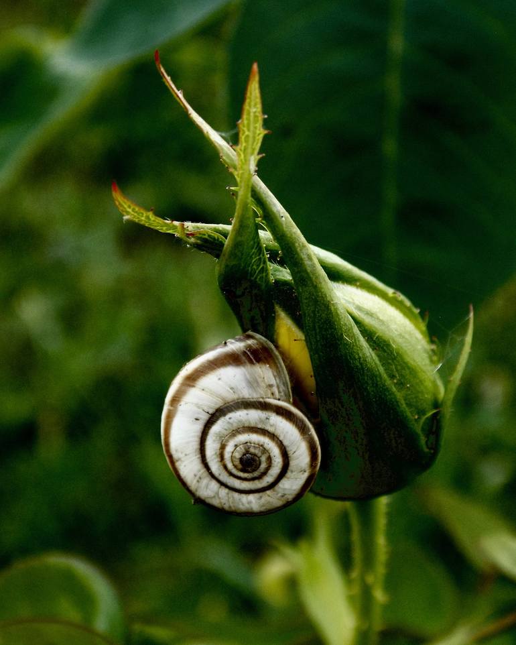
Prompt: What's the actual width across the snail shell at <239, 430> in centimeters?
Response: about 1.5 cm

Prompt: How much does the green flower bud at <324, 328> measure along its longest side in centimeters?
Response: about 4.4 cm

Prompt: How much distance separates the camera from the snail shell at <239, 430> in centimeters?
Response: about 9.9 cm

